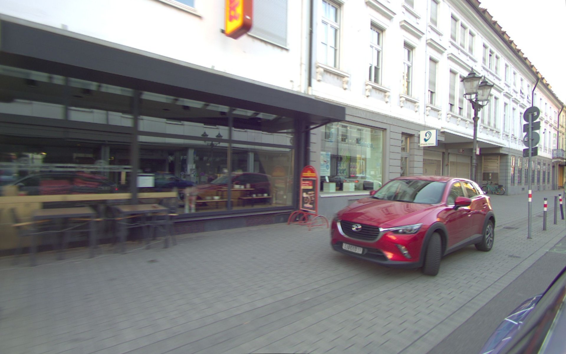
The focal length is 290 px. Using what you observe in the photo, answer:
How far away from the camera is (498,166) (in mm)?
24641

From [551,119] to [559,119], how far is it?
6482 mm

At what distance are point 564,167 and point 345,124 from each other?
5125 cm

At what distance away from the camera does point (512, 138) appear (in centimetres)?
2373

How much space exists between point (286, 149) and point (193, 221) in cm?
363

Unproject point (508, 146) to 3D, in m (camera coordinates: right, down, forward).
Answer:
(18.34, -2.06, 23.36)

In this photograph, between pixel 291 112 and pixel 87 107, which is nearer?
pixel 291 112

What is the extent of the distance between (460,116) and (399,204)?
14945 millimetres

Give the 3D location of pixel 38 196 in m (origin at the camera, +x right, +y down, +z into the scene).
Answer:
(-4.23, 0.39, 5.14)

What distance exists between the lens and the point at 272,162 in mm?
9700

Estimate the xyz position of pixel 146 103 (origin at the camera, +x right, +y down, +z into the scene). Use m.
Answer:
(-3.62, -1.83, 7.97)

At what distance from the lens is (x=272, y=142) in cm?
973

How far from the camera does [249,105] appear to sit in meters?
6.54

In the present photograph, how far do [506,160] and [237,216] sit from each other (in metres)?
25.8

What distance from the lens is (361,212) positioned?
193 inches

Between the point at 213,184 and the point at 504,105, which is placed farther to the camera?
the point at 504,105

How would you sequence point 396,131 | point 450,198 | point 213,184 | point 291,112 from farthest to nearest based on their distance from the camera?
point 396,131, point 213,184, point 291,112, point 450,198

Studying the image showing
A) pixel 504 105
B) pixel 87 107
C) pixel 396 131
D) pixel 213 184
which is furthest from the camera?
pixel 504 105

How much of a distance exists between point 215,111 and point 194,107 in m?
0.72

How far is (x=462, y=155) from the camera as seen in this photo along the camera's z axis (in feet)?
72.8

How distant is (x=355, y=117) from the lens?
10.6 meters

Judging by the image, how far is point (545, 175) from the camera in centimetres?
3296

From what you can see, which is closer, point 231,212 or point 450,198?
point 450,198
